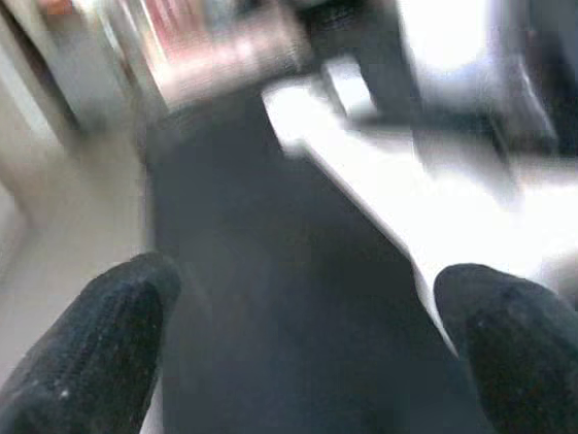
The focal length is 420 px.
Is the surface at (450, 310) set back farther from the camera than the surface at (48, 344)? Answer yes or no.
Yes.

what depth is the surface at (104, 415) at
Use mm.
Close to 64 mm.

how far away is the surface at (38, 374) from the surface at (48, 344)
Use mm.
Roughly 6 mm in a straight line.

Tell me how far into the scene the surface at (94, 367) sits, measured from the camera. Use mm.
The surface at (94, 367) sits about 62 mm away.

